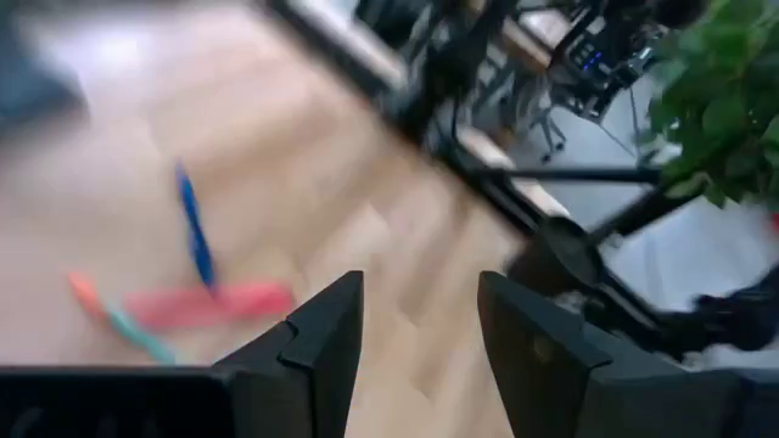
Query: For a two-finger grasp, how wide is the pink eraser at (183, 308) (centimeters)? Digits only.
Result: 2.8
